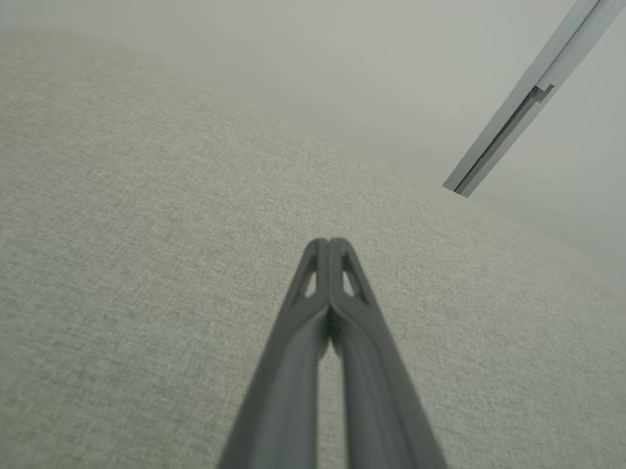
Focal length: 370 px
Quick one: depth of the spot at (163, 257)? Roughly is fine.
Depth: 20 centimetres.

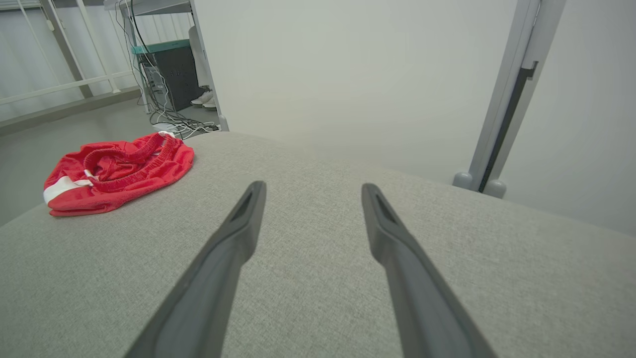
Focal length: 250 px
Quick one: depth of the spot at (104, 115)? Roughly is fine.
Depth: 227 centimetres.

